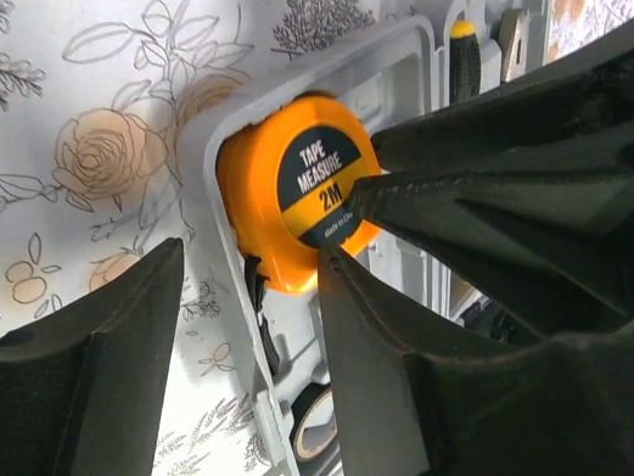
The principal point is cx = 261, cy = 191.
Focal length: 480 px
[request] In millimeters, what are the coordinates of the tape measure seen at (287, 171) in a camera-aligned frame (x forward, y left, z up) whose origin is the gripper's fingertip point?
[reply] (-6, -12, 24)
